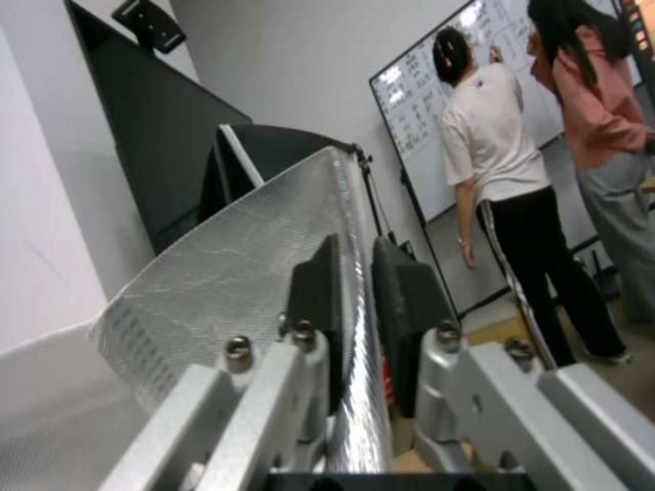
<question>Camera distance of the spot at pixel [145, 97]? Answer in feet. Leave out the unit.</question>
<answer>2.6</answer>
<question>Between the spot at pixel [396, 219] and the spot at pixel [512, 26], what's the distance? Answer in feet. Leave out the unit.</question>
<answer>4.2</answer>
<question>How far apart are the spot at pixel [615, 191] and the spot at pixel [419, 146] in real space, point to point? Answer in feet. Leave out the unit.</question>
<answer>3.6</answer>
